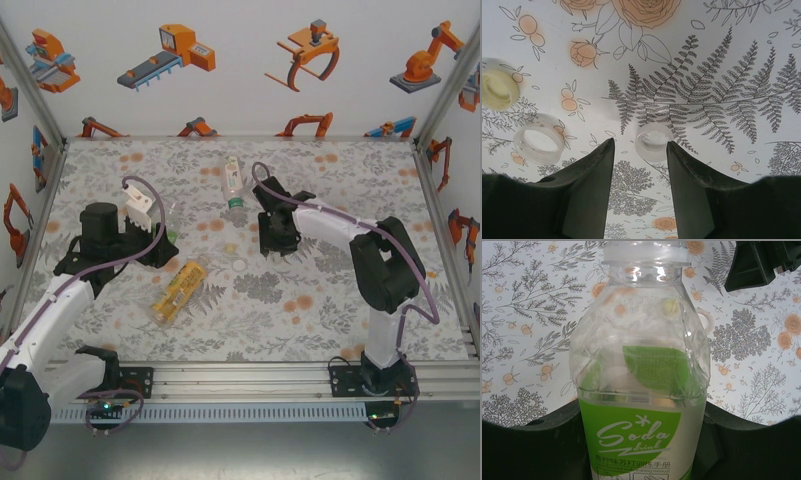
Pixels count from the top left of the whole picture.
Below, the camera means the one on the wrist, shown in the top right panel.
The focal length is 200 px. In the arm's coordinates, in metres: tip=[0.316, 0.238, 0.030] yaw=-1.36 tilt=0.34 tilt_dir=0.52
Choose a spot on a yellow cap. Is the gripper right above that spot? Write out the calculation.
Yellow cap: pixel (499, 90)
Spot straight below the gripper: (642, 130)
Offset right in the image: about -0.115 m
Offset up in the image: about 0.033 m
Image right, in the arm's axes = (cos(yaw), sin(yaw)) = (cos(-1.36), sin(-1.36)) = (0.209, -0.978)
Image up, in the arm's axes = (-sin(yaw), cos(yaw)) = (0.978, 0.209)
Move = offset right * image right + offset up * image up = -0.115 * (0.209, -0.978) + 0.033 * (0.978, 0.209) = (0.008, 0.119) m
Goal = tip + move = (0.316, 0.238) + (0.008, 0.119) = (0.324, 0.357) m
Distance to move = sqrt(0.008^2 + 0.119^2) = 0.119 m
Lined up (within 0.02 m)? 0.119 >= 0.02, so no
